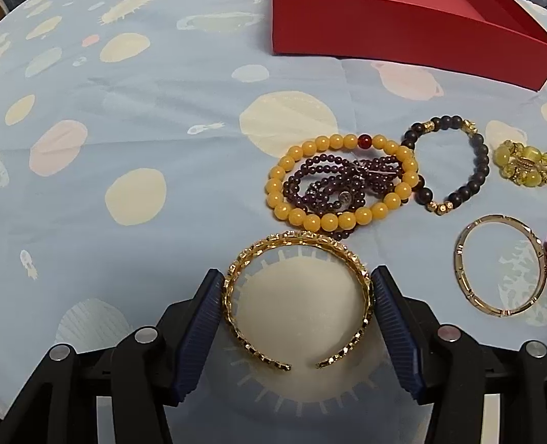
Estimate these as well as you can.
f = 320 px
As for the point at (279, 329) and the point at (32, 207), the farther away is the point at (32, 207).
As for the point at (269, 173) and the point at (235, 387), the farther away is the point at (269, 173).
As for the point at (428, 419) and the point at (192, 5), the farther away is the point at (192, 5).
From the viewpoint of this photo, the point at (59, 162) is 15.8 cm away.
